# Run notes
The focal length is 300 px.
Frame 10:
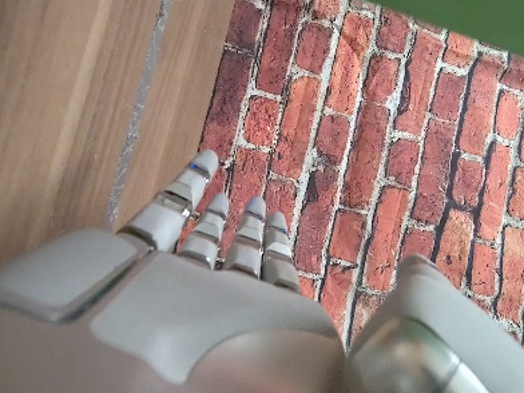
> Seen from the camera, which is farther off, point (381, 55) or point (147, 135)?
It's point (381, 55).
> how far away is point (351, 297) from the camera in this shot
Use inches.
About 21.3 in from the camera.
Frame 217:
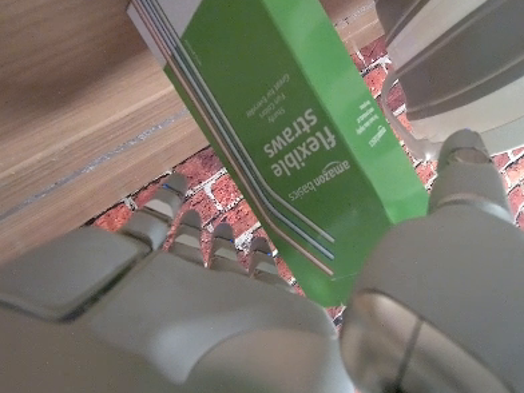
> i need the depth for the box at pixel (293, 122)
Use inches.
Maybe 5.5 in.
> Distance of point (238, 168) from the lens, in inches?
Its depth is about 6.9 in.
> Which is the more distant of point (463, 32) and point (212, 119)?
Point (463, 32), I'd say.
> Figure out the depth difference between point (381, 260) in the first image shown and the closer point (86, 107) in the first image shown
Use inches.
Looks like 13.7 in.
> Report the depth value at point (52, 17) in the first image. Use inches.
Estimated at 5.9 in.
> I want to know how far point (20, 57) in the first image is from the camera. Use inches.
The depth is 5.5 in.
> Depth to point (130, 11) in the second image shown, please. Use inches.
6.8 in or so.
